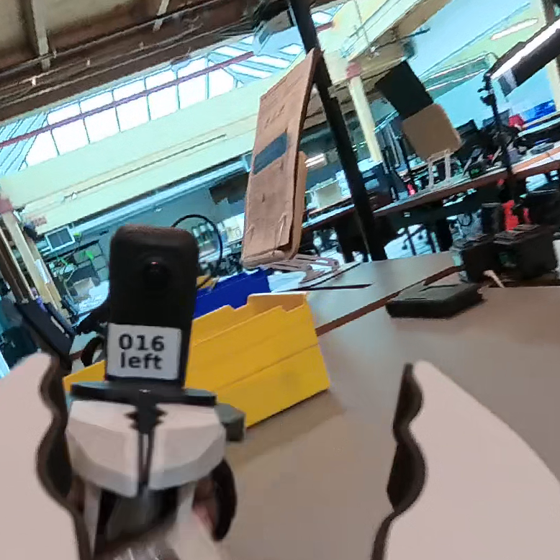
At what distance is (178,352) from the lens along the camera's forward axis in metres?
0.302

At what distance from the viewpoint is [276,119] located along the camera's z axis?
4.976 feet

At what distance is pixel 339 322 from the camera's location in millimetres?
910

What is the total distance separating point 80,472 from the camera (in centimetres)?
16.4

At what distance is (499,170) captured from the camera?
8.775 ft

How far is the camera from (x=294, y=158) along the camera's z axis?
4.481 ft

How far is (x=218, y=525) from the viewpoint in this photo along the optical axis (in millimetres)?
215

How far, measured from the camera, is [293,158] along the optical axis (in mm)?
1366
